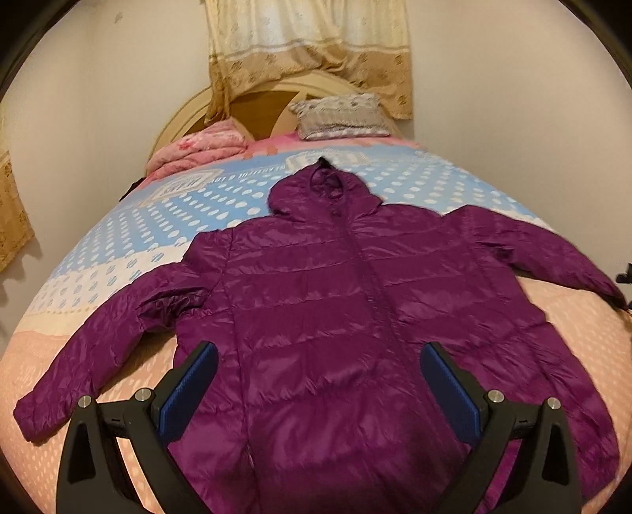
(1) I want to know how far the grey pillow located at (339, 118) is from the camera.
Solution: From the lens, the grey pillow located at (339, 118) is about 125.9 centimeters away.
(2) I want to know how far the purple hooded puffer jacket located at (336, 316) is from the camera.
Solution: From the lens, the purple hooded puffer jacket located at (336, 316) is about 25.8 centimeters away.
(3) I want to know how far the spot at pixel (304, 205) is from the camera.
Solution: From the lens, the spot at pixel (304, 205) is about 44.1 centimeters away.
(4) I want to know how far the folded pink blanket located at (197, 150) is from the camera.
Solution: From the lens, the folded pink blanket located at (197, 150) is about 106.0 centimeters away.
